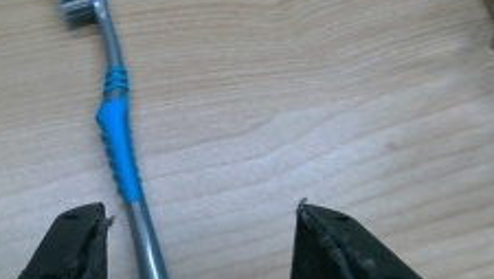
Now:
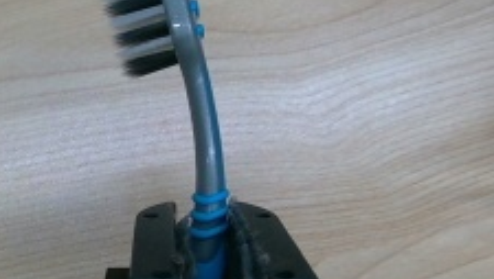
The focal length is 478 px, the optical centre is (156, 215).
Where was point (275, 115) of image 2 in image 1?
[232, 6]
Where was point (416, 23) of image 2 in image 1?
out of view
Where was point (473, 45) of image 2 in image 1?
out of view
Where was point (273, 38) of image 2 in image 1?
out of view
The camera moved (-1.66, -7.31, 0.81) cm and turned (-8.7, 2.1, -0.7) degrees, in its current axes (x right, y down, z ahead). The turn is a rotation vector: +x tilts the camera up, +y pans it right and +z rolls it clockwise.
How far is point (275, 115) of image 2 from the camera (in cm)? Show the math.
Same point in image 1: (232, 6)
Lens distortion: small
Without the rotation = (232, 6) rotated by (8.7, -2.1, 0.7) degrees = (223, -85)
Disparity in y = -85 - 115 = -200 px
Pixels from centre = -85 - 215 = -300 px
Depth = (focal length * move down - pixels from centre * move ahead) / disparity = (478 * (-7.31) - (-300) * 0.81) / (-200) = (-3494.18 - (-243)) / (-200) = -3251.18 / (-200) = 16.3 cm
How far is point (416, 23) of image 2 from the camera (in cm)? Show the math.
Same point in image 1: out of view, so can't triangulate
Estimated depth ≈ 17.0 cm
